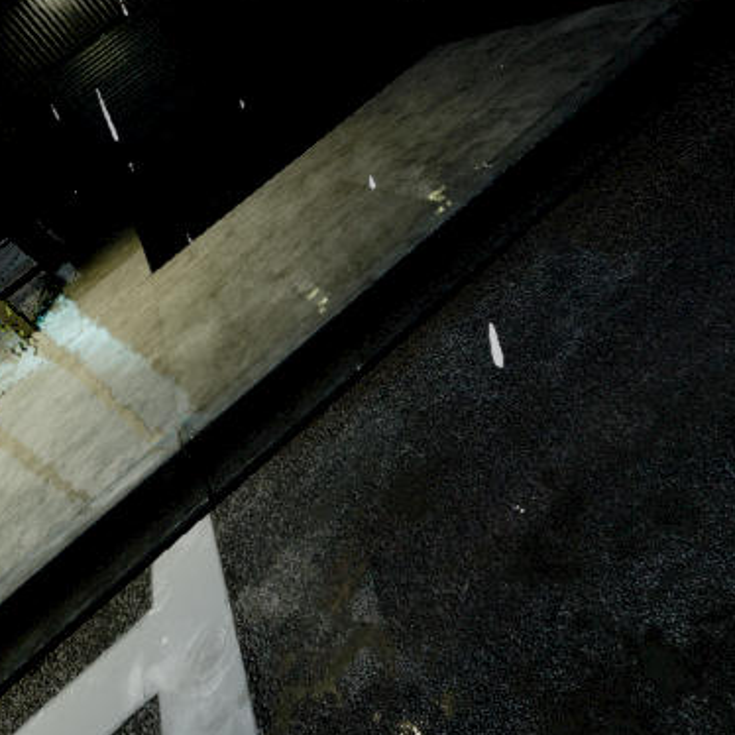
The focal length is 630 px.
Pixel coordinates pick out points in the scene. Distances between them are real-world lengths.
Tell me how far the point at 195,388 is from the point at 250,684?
2.52 metres

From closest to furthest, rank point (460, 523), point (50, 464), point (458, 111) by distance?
1. point (460, 523)
2. point (50, 464)
3. point (458, 111)

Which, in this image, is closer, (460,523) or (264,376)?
(460,523)

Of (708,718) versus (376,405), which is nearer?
(708,718)

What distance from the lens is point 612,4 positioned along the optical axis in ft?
18.7

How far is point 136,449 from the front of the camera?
4787 millimetres

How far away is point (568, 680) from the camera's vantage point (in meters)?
2.09

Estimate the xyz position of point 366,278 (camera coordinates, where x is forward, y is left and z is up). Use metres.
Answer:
(4.47, 0.00, 0.66)

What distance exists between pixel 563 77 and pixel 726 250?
2.88 meters

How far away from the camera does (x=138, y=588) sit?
3971 mm

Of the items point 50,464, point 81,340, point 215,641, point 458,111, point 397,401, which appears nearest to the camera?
point 215,641

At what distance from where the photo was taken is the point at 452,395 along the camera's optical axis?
11.3 ft

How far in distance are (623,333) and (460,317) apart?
1.16 metres

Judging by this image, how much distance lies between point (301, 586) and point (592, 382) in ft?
5.49

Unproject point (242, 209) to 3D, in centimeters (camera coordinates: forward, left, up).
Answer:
(866, 172, 224)

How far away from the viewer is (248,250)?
6.93 m

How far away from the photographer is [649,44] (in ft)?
14.6

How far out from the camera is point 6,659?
416 cm

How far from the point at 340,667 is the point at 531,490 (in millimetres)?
1043

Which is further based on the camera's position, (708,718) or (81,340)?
(81,340)

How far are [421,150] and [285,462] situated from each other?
348 cm

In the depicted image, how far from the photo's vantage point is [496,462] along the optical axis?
2.91 metres

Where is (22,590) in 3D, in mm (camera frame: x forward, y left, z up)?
(4284, 2179, -1382)
